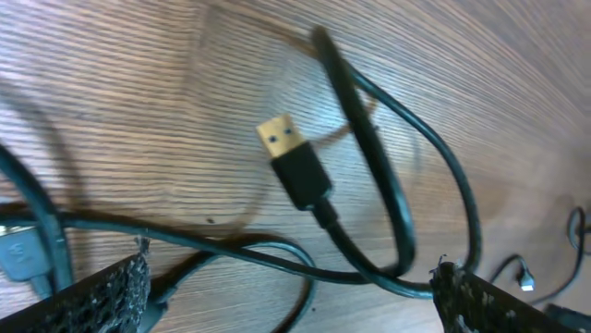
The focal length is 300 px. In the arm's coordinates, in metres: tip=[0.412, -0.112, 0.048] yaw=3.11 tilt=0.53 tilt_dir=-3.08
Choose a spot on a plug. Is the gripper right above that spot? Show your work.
Plug: pixel (25, 264)
Where the gripper would land: (230, 193)
Gap right in the picture: about -0.077 m
Gap up in the picture: about -0.004 m
Picture right, in the arm's axes = (cos(yaw), sin(yaw)) = (cos(3.11), sin(3.11)) = (-1.000, 0.032)
Picture up, in the arm's axes = (-sin(yaw), cos(yaw)) = (-0.032, -1.000)
Move = gap right * picture right + gap up * picture up = -0.077 * (-1.000, 0.032) + (-0.004) * (-0.032, -1.000) = (0.077, 0.002) m
Target = tip + move = (0.412, -0.112) + (0.077, 0.002) = (0.489, -0.110) m
Distance to move = sqrt(0.077^2 + 0.002^2) = 0.077 m
Lined up (within 0.02 m)? 0.077 >= 0.02, so no
